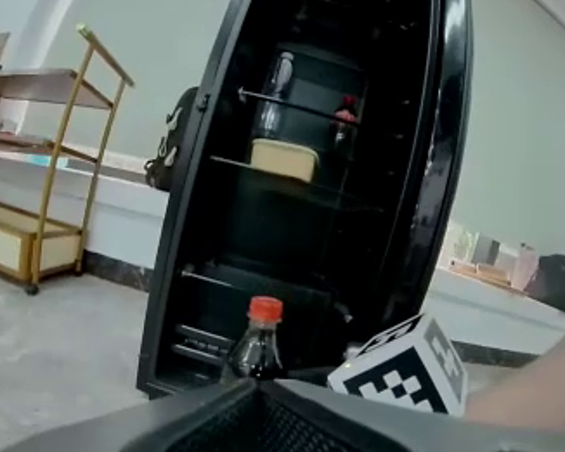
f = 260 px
(1) Tell me if the bottle seen at column 255, row 335 is farther away than the wooden shelf seen at column 26, row 172. Answer in JSON.
Solution: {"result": false}
(2) Tell me if the point at column 430, row 59 is farther away than the point at column 104, row 104. Answer in JSON.
Solution: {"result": false}
(3) Tell me if the point at column 33, row 170 is farther away than the point at column 198, row 380. Answer in JSON.
Solution: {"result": true}
